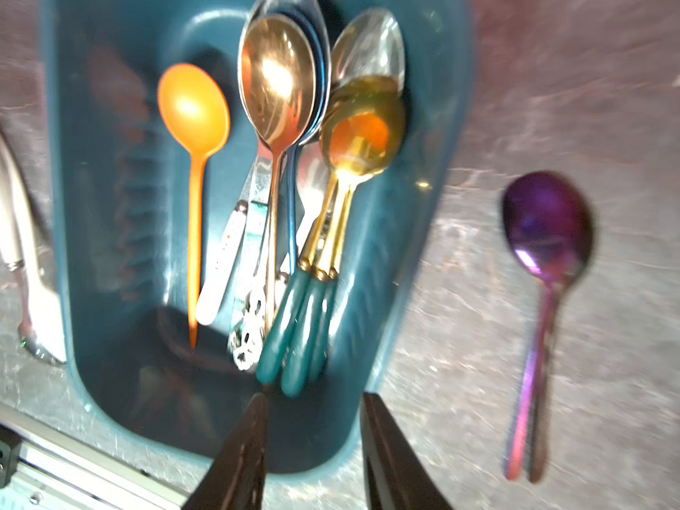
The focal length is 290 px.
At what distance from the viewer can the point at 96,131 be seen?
12.6cm

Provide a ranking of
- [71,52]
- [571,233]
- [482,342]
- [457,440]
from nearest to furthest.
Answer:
[71,52], [571,233], [482,342], [457,440]

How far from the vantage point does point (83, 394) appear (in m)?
0.147

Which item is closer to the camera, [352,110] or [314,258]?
[352,110]

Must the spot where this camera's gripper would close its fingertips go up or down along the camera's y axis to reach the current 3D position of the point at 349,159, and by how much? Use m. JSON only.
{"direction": "up", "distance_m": 0.094}

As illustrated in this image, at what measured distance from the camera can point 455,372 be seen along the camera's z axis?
21.5 centimetres

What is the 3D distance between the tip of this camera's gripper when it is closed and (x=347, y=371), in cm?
8.7

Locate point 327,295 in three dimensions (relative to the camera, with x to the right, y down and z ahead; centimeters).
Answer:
(-0.9, 2.2, 17.1)

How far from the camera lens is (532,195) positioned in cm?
17.2

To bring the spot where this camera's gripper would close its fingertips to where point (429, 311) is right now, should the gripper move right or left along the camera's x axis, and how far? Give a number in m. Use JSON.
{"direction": "right", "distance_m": 0.068}

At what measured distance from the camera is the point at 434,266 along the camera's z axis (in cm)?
19.1

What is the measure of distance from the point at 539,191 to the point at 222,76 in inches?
7.40

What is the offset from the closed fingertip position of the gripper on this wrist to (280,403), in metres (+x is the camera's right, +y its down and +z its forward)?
(-0.033, 0.047, 0.100)

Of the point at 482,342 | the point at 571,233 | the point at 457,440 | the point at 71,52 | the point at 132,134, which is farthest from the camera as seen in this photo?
the point at 457,440

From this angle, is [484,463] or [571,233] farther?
[484,463]

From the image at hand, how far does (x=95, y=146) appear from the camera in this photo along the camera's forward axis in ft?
0.418

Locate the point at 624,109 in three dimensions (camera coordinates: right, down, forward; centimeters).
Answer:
(14.8, -7.1, 16.3)

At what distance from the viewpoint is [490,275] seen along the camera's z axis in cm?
19.3

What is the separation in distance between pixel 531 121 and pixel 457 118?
0.299 ft

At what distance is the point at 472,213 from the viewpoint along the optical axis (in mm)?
181

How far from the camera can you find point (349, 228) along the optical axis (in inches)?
6.99

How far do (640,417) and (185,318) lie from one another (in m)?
0.327

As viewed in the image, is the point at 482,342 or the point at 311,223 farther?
the point at 482,342

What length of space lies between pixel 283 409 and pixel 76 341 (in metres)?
0.127

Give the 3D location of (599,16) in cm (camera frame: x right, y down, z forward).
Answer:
(12.6, -10.9, 15.1)

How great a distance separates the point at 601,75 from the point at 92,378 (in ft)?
1.029

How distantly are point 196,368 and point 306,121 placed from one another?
176mm
